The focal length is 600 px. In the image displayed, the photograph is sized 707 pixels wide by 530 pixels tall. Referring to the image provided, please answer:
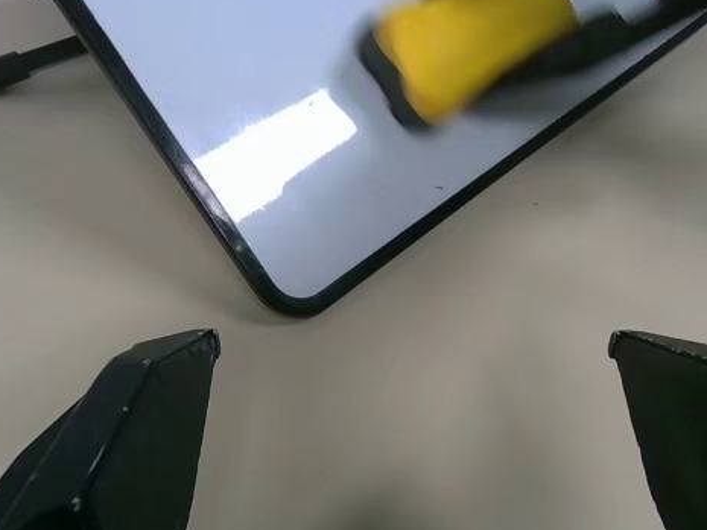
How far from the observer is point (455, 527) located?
0.126m

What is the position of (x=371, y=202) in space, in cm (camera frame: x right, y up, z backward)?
(0.5, 1.8, -17.8)

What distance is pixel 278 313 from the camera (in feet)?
0.544

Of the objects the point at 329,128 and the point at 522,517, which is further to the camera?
the point at 329,128

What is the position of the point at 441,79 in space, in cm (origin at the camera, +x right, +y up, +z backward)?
(2.5, 5.3, -17.3)

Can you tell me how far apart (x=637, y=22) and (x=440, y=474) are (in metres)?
0.148

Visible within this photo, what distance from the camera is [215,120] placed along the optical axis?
16.3 centimetres

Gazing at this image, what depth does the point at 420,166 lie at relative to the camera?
0.189 meters

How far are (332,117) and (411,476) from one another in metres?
0.104

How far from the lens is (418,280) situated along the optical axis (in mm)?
178

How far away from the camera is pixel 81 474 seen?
0.197 feet

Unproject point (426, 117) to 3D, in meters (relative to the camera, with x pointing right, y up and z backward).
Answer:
(0.022, 0.043, -0.179)

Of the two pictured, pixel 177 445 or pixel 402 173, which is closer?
pixel 177 445

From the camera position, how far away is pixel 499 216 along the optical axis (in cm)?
19.8

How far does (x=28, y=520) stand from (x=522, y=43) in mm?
176

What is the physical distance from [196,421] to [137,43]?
0.363ft

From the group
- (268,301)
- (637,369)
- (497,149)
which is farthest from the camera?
(497,149)

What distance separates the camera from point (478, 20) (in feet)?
0.578

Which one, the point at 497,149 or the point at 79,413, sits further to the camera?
the point at 497,149

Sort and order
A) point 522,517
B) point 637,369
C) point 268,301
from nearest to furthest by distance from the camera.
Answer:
point 637,369
point 522,517
point 268,301

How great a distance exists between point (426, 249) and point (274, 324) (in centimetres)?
5.3

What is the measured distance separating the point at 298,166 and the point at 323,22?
48 mm

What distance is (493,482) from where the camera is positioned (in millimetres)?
131
